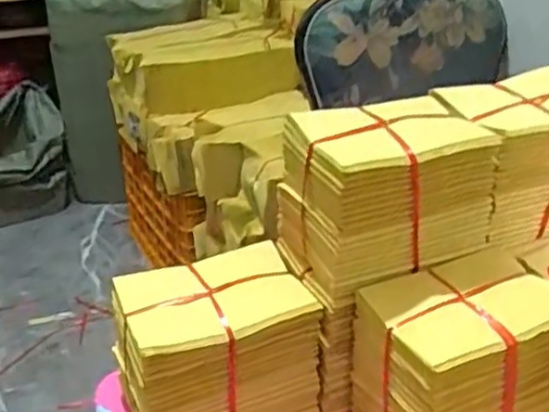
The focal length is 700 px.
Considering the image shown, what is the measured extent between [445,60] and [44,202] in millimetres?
1721

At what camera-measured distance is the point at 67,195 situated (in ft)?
8.51

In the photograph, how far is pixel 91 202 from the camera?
257.2 cm

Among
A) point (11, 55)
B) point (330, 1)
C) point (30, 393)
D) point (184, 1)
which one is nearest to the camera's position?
point (330, 1)

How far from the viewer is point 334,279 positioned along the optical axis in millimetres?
599

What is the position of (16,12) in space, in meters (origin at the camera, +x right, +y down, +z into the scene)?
(-0.980, -0.734, 2.688)

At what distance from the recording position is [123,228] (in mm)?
2435

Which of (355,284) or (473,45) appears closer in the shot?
(355,284)

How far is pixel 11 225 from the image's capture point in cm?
250.6

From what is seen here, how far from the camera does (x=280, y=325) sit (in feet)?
1.96

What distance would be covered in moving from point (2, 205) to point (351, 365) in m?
2.13

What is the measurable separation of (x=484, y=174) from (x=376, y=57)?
2.520ft

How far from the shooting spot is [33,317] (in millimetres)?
2036

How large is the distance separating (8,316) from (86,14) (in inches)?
44.17

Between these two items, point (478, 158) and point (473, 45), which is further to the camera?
point (473, 45)

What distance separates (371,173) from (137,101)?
1.57 metres

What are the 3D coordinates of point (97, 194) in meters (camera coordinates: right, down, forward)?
(-0.647, -0.042, 2.587)

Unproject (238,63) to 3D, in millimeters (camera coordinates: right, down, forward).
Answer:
(-94, -376, 1854)

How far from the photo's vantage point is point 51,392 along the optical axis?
1.82 metres

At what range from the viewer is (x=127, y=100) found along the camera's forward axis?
2.25m

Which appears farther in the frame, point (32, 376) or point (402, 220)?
point (32, 376)

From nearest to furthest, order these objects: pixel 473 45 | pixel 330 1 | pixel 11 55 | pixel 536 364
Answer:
pixel 536 364
pixel 330 1
pixel 473 45
pixel 11 55

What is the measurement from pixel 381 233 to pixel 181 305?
0.19 metres
